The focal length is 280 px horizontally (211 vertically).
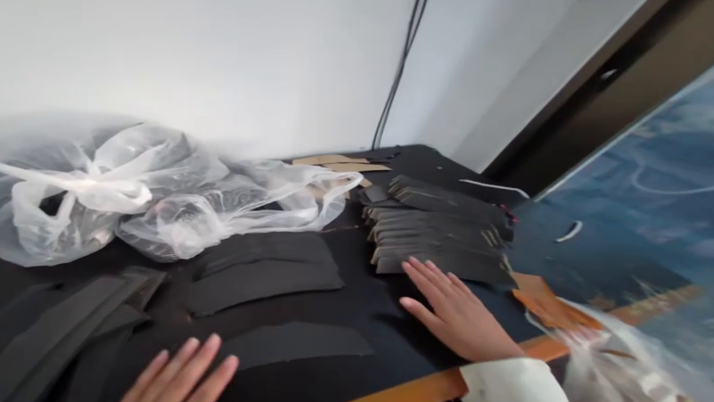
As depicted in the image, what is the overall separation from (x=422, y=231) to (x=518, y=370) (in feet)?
0.831

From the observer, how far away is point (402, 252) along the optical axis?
0.489 metres

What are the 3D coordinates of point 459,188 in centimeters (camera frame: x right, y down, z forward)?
(20.1, -3.3, 72.4)

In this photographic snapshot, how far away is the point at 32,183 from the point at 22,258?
0.154 m

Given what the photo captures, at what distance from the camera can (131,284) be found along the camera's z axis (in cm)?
27.9

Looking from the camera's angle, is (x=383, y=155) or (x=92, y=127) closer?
(x=92, y=127)

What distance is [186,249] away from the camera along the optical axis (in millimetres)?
332

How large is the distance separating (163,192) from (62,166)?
0.143 m

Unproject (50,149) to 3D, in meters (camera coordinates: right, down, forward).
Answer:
(-0.382, -0.092, 0.261)

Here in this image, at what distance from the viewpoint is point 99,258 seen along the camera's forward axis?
1.133ft

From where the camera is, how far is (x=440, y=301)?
407 millimetres

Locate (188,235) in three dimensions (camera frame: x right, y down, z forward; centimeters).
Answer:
(-21.7, 6.1, 32.9)

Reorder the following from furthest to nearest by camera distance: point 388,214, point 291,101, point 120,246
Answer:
1. point 291,101
2. point 388,214
3. point 120,246

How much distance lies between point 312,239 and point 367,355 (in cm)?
20.9

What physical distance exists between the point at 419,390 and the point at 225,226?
1.124 feet

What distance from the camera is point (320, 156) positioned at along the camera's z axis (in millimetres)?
765

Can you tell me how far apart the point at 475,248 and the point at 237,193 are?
1.309ft

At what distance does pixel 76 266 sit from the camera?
1.062 feet

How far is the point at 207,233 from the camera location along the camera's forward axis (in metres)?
0.363

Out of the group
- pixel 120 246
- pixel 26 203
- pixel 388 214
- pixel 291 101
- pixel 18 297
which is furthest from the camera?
pixel 291 101

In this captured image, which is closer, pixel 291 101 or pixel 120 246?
pixel 120 246

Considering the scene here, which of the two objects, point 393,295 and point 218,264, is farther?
point 393,295

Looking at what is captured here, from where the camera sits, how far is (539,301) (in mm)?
501
